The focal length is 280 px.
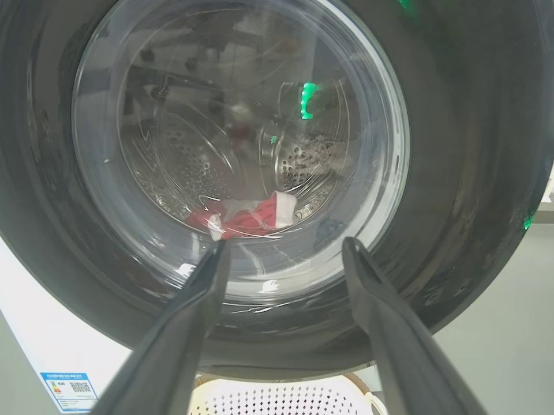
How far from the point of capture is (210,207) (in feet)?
1.312

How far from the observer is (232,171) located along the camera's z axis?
1.258ft

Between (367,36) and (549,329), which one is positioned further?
(549,329)

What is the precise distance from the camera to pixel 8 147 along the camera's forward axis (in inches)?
9.71

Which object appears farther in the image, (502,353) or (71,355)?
(502,353)

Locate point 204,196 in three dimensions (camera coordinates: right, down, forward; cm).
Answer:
(-10.0, -1.4, 39.4)

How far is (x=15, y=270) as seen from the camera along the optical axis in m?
0.326

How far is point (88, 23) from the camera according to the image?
0.246 m

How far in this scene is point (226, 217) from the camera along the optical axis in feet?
1.331

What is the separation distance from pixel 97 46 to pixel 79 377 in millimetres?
453

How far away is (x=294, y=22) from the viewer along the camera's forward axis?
0.267 meters

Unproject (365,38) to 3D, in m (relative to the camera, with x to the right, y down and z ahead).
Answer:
(0.084, -0.160, 0.269)

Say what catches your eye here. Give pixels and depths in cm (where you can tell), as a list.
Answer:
- red clothes (246, 218): 40.8 cm
- drum (301, 168)

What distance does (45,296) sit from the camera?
344 mm

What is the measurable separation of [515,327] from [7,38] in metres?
1.103

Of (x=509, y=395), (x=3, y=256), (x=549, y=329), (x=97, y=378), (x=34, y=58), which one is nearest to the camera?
(x=34, y=58)

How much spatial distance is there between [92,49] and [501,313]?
1075 mm

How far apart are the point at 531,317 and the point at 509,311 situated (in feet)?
0.193
